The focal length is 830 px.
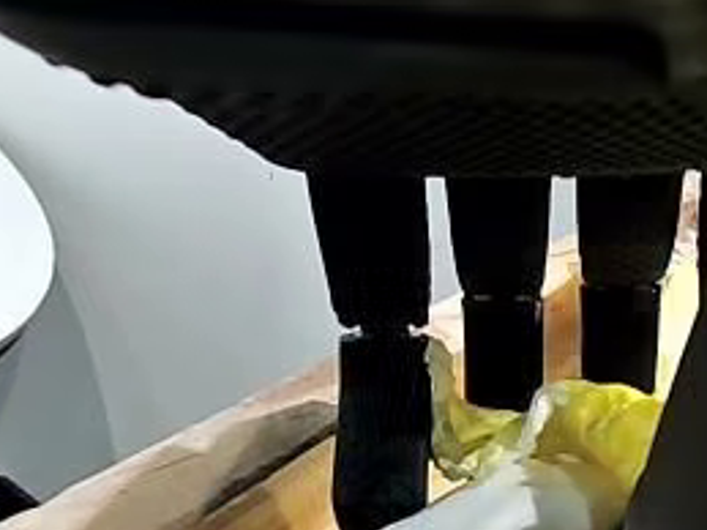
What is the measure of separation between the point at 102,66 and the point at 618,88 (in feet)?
0.122

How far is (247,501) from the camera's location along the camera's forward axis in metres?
0.144

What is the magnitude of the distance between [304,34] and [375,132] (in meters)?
0.016

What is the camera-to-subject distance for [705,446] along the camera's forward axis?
5.4cm

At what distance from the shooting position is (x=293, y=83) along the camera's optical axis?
6.7 cm

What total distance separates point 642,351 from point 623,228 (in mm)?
26

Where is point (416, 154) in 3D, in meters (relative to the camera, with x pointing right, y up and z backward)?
(0.006, 0.010, -0.079)

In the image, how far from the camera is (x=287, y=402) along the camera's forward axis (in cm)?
16.8

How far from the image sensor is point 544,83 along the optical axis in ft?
0.198

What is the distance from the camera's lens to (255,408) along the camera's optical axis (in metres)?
0.164

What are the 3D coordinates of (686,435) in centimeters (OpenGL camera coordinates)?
(2.4, -1.2, -5.7)

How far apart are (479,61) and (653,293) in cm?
9.7

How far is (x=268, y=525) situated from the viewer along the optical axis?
0.150 metres

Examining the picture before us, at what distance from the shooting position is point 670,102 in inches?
2.42

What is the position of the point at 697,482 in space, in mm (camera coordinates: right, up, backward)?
(25, -15, -55)

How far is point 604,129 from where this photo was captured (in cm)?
6.9
